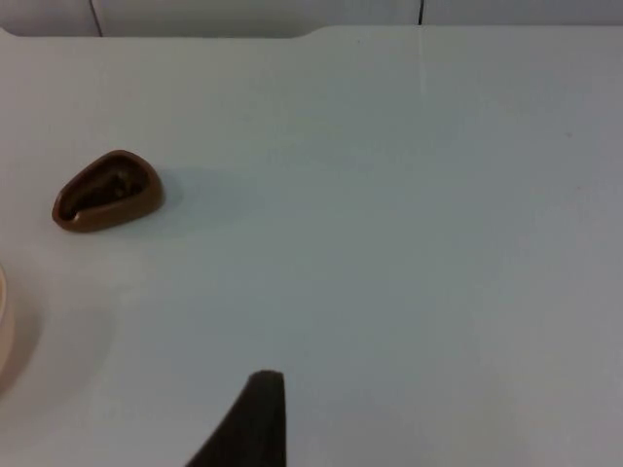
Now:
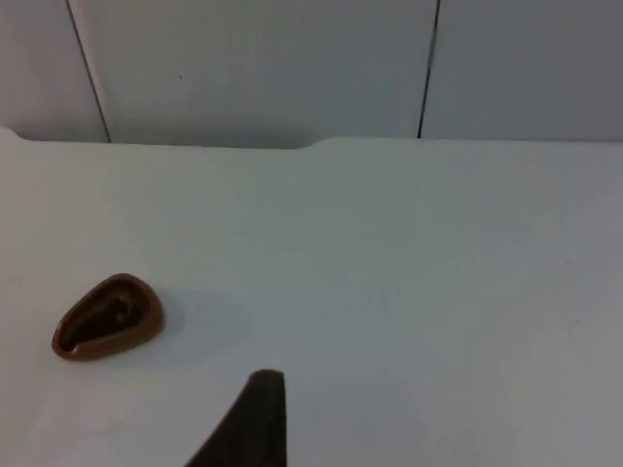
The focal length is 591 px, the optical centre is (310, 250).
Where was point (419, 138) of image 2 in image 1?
[420, 25]
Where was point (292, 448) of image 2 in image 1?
[294, 305]
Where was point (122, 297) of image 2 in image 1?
[120, 174]
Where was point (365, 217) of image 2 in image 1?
[365, 100]
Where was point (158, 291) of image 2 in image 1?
[156, 171]
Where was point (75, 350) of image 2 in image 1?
[76, 218]
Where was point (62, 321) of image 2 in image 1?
[62, 192]
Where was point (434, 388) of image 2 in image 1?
[435, 250]
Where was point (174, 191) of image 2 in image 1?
[170, 81]
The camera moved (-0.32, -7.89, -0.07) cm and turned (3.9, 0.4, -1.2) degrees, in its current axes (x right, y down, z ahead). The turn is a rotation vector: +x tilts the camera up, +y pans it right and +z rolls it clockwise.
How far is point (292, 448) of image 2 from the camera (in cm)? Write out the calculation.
In image 1: (294, 305)
Lens distortion: small
Corrected for the turn = (294, 305) rotated by (-3.9, -0.4, 1.2) degrees = (288, 346)
Disparity in y = 346 - 448 = -102 px
Pixels from centre = 346 - 250 = 96 px
Depth = (focal length * move down - pixels from centre * move ahead) / disparity = (591 * (-7.89) - 96 * (-0.07)) / (-102) = (-4662.99 - (-6.72)) / (-102) = -4656.27 / (-102) = 45.6 cm
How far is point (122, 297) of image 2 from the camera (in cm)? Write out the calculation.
In image 1: (120, 174)
Lens distortion: small
Corrected for the turn = (120, 174) rotated by (-3.9, -0.4, 1.2) degrees = (118, 210)
Disparity in y = 210 - 297 = -87 px
Pixels from centre = 210 - 250 = -40 px
Depth = (focal length * move down - pixels from centre * move ahead) / disparity = (591 * (-7.89) - (-40) * (-0.07)) / (-87) = (-4662.99 - 2.8) / (-87) = -4665.79 / (-87) = 53.6 cm
